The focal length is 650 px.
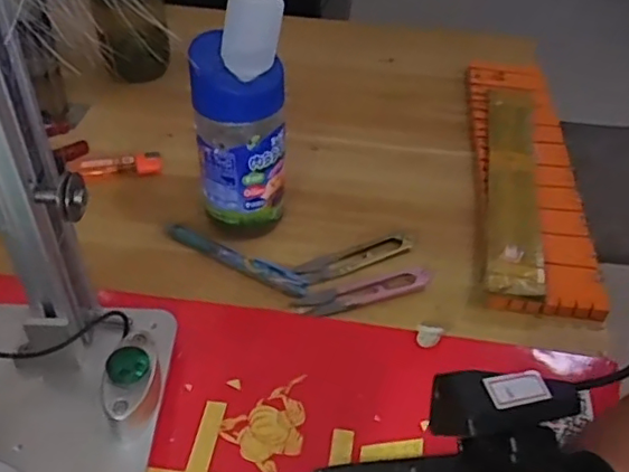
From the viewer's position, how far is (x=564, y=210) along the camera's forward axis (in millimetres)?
532

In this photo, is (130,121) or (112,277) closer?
(112,277)

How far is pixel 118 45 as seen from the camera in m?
0.667

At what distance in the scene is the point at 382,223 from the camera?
0.528 meters

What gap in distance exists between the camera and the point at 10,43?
574 mm

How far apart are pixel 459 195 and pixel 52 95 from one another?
15.39 inches

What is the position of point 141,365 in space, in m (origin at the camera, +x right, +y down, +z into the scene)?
(-0.096, 0.071, 0.362)

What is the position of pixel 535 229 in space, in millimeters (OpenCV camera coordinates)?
(175, -5, 515)

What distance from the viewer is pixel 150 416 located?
1.234ft

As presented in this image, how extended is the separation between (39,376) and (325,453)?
17.6 cm

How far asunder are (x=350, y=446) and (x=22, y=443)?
7.29 inches

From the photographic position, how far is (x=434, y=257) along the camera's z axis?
19.75 inches

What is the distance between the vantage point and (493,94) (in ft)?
2.113

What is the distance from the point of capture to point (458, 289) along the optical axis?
48.2cm

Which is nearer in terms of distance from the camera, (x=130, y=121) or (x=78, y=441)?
(x=78, y=441)

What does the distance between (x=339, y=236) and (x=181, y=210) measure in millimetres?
131

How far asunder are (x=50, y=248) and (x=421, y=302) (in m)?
0.253

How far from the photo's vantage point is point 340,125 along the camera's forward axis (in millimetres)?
631

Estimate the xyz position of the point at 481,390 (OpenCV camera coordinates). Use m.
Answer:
(0.078, 0.073, 0.305)

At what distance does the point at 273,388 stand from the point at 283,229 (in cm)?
14.8

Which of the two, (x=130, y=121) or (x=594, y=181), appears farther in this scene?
(x=594, y=181)

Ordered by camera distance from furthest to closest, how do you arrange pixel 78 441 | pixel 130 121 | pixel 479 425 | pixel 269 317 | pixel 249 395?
1. pixel 130 121
2. pixel 269 317
3. pixel 249 395
4. pixel 78 441
5. pixel 479 425

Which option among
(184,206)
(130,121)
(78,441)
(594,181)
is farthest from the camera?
(594,181)
